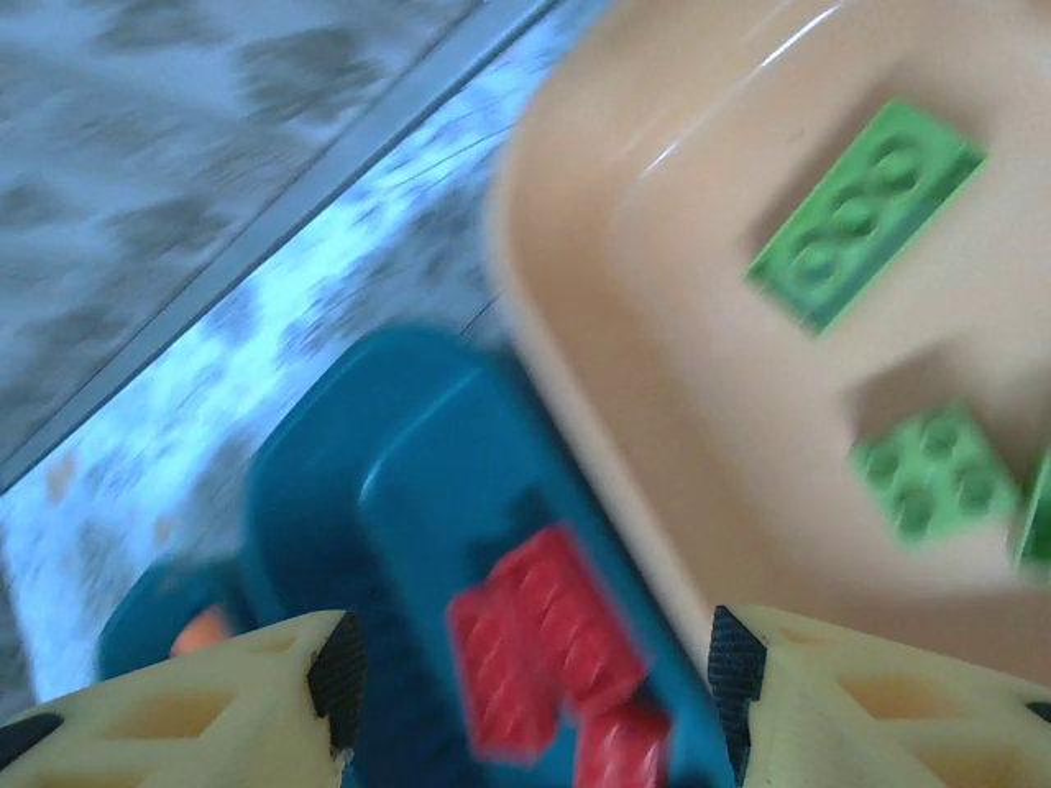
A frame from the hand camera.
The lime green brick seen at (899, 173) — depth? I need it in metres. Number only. 0.180
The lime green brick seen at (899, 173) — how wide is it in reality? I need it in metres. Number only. 0.031
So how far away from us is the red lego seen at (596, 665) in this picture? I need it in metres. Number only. 0.238
